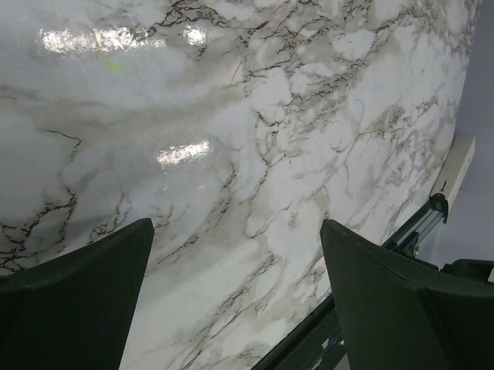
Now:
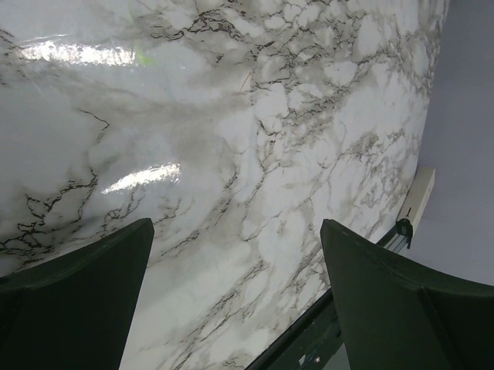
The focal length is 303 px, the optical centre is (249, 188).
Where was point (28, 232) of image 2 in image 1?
[9, 258]
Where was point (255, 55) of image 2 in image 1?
[246, 41]
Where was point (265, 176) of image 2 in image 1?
[269, 169]
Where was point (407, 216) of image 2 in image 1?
[441, 191]
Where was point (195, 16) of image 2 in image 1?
[167, 8]
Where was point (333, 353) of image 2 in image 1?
hidden
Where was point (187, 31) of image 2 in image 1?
[160, 26]
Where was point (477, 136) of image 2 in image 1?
out of view
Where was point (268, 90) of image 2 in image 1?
[266, 77]
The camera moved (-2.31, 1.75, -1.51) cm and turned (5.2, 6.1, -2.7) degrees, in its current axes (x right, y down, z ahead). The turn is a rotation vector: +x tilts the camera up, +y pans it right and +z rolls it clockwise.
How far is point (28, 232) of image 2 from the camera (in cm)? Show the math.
In image 1: (9, 258)
Lens distortion: small
With the camera's turn undone = (9, 258) rotated by (-5.2, -6.1, 2.7) degrees = (-60, 283)
Disparity in x = -60 - 28 = -88 px
Pixels from centre = -60 - 249 = -309 px
Depth = (focal length × move right - pixels from centre × move ahead) / disparity = (303 × (-2.31) - (-309) × (-1.51)) / (-88) = (-699.93 - 466.59) / (-88) = -1166.52 / (-88) = 13.3 cm
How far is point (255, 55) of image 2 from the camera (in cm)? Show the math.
In image 1: (246, 41)
Lens distortion: small
With the camera's turn undone = (246, 41) rotated by (-5.2, -6.1, 2.7) degrees = (220, 72)
Disparity in x = 220 - 255 = -35 px
Pixels from centre = 220 - 249 = -29 px
Depth = (focal length × move right - pixels from centre × move ahead) / disparity = (303 × (-2.31) - (-29) × (-1.51)) / (-35) = (-699.93 - 43.79) / (-35) = -743.72 / (-35) = 21.2 cm
